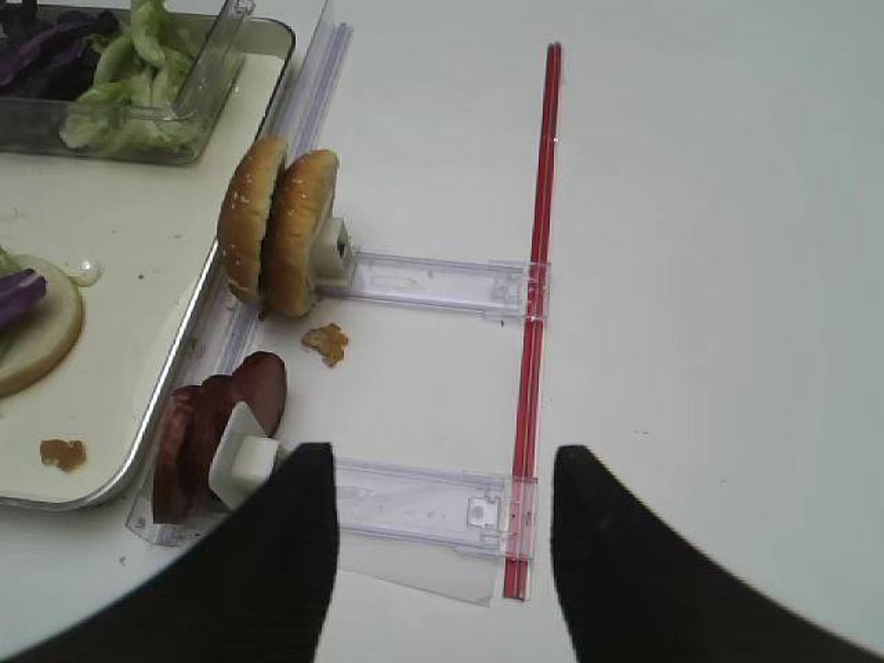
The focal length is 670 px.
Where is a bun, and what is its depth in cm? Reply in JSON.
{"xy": [246, 203], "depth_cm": 31.1}
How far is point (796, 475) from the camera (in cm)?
33.3
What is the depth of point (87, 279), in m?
0.398
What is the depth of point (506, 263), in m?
0.404
